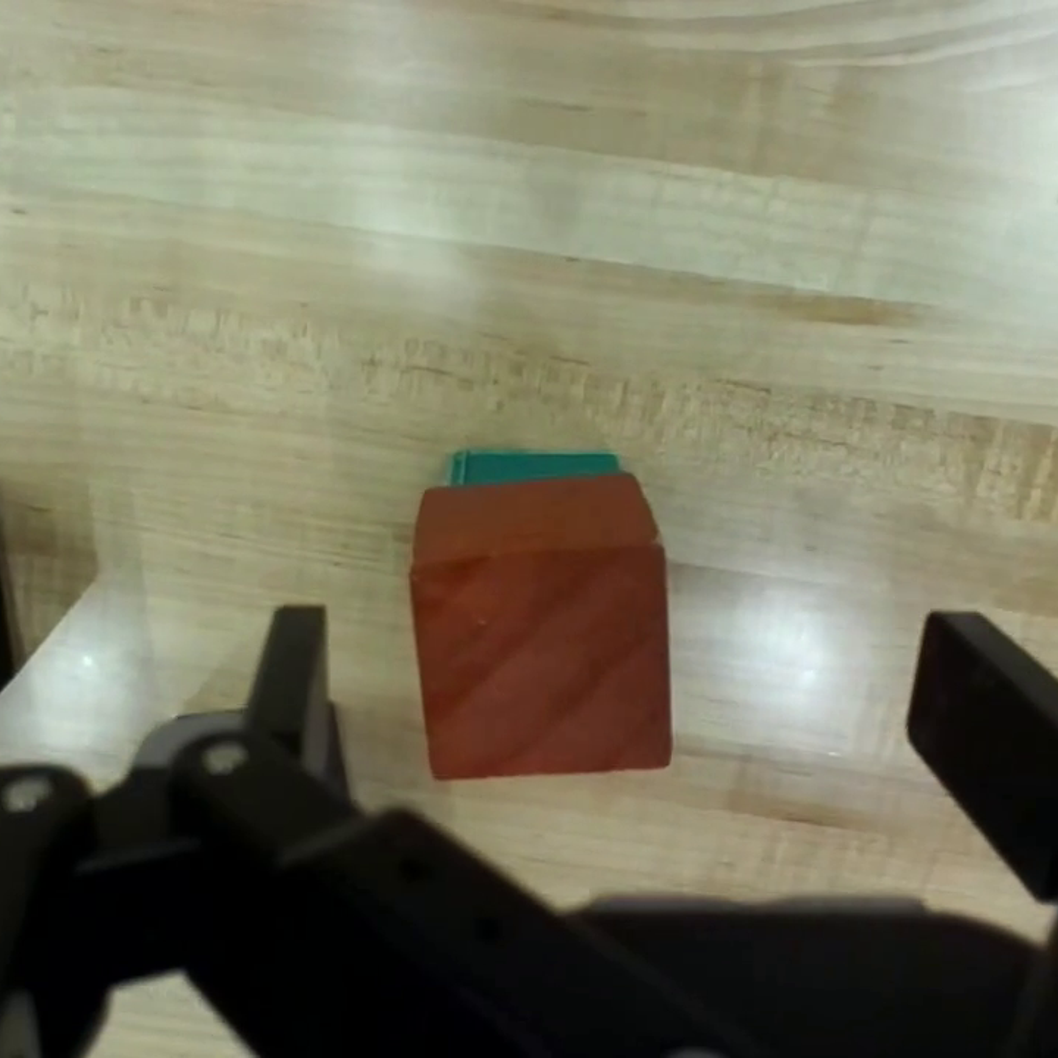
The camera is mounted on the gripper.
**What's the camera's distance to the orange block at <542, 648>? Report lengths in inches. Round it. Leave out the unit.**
8

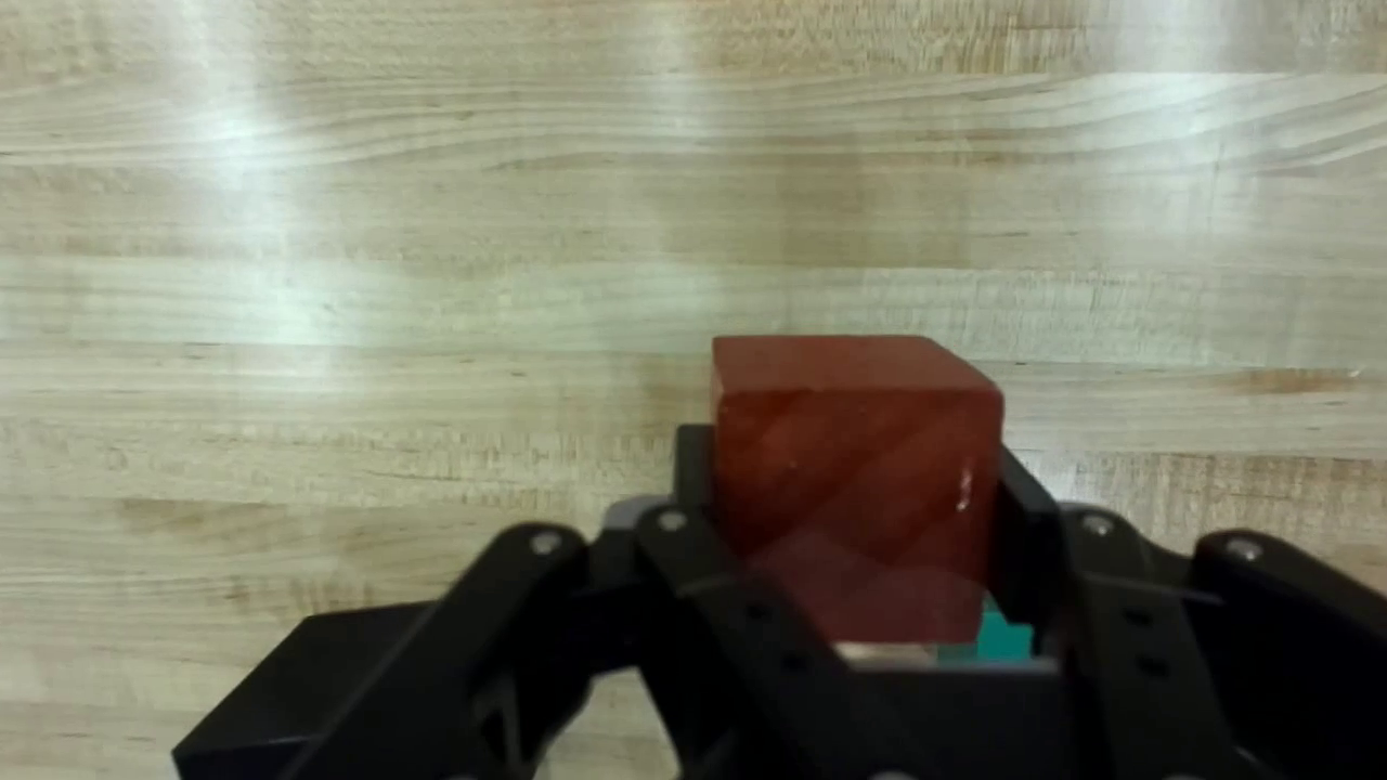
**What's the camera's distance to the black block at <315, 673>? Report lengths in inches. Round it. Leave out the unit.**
9

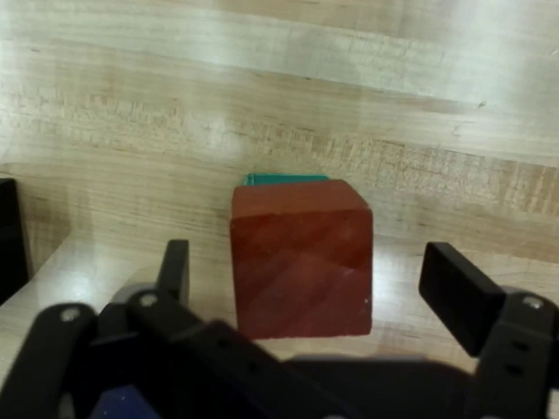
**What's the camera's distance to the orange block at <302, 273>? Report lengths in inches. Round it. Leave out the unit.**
6

